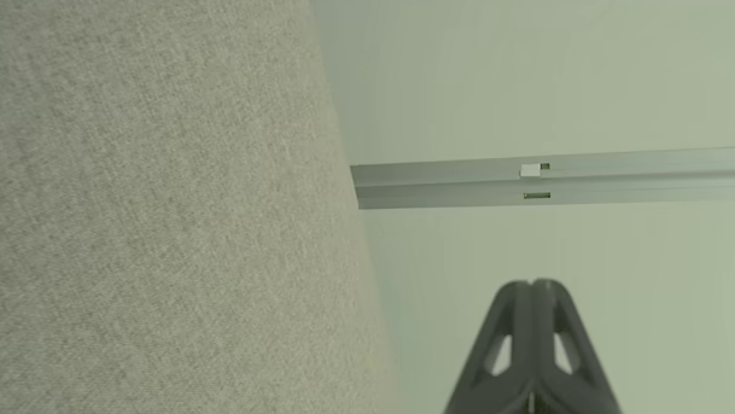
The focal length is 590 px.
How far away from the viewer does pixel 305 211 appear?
34.3cm

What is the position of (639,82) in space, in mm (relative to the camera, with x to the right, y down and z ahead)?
(266, -126, 555)

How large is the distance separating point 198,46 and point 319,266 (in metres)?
0.141

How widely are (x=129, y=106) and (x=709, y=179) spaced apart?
55.8 cm

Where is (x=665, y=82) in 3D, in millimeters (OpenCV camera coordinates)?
(290, -126, 548)

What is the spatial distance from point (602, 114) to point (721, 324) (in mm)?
319

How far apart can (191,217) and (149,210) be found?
0.024 m

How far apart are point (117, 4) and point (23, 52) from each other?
0.146 feet

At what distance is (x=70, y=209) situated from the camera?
19.1 cm

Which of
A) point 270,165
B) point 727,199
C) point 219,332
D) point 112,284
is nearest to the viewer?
point 112,284

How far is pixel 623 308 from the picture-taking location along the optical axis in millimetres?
676

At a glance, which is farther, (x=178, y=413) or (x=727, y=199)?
(x=727, y=199)

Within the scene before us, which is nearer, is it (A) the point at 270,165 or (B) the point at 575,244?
(A) the point at 270,165

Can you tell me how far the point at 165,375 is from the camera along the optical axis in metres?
0.220

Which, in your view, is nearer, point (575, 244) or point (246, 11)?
point (246, 11)

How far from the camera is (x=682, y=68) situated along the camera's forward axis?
21.19 inches

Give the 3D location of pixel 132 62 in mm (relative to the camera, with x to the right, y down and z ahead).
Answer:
(-75, -47, 221)

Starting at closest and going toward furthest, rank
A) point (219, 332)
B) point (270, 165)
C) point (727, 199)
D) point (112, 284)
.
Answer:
1. point (112, 284)
2. point (219, 332)
3. point (270, 165)
4. point (727, 199)

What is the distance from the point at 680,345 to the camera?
685mm

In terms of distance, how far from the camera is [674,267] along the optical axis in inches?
24.83

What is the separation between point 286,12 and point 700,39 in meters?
0.404

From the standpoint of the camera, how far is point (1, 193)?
17.1 cm

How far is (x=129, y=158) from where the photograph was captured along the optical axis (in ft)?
0.707
